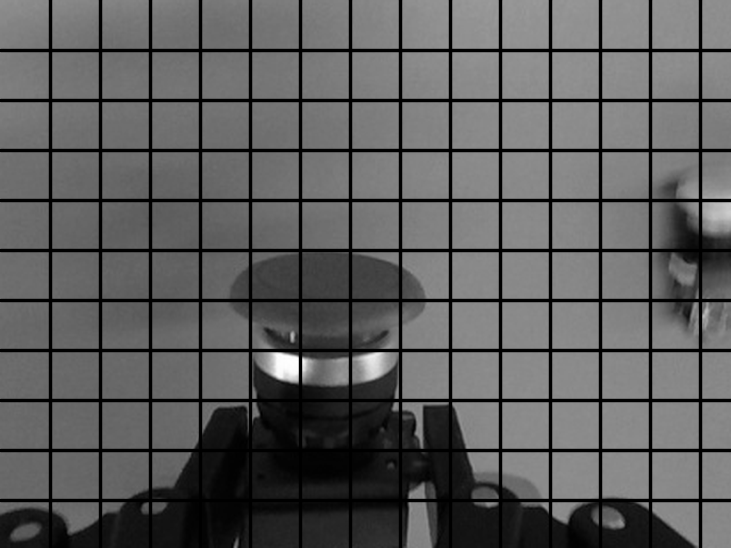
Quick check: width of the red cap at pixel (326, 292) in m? Probably around 0.039 m.
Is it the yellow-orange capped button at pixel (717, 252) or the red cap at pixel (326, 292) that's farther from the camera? I'd go with the yellow-orange capped button.
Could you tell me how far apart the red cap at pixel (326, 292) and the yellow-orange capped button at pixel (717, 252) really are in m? About 0.254 m apart.
